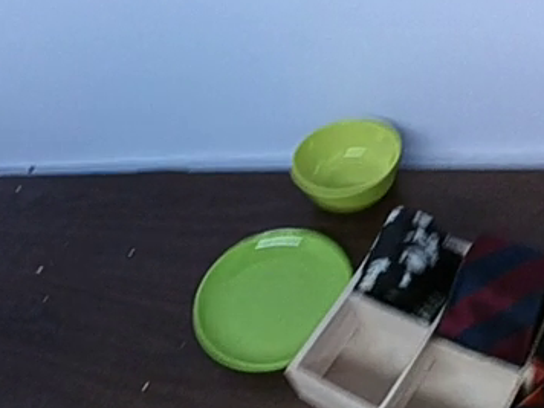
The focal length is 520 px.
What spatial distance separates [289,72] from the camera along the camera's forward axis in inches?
21.14

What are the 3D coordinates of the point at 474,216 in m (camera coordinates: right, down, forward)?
(0.209, 0.013, 0.509)

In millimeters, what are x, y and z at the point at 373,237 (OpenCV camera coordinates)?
(104, 34, 523)

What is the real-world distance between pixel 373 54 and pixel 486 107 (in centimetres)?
13.0

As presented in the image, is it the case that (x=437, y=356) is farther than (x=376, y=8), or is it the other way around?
(x=376, y=8)

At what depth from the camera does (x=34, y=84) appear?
65.4 cm

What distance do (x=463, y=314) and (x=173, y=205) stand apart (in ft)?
1.332

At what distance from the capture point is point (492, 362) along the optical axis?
1.101 feet

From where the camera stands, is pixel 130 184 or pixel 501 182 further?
pixel 130 184

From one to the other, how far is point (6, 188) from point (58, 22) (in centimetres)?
35.3

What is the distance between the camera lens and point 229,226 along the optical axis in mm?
590

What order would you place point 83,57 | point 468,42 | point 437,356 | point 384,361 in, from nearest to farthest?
point 437,356 → point 384,361 → point 468,42 → point 83,57

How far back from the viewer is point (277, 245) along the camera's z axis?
0.526 meters

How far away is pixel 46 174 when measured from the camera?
78.8 centimetres

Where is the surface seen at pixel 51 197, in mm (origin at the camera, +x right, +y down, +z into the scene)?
(-332, -8, 733)

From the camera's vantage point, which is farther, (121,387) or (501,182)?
(501,182)

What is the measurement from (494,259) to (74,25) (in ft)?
1.697

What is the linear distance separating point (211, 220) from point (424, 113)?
0.885ft

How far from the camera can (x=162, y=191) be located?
66.9 centimetres

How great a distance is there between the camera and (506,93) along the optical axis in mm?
477

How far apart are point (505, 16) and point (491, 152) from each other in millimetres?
163

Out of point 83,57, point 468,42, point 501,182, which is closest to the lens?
point 468,42

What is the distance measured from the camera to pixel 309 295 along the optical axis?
1.586ft
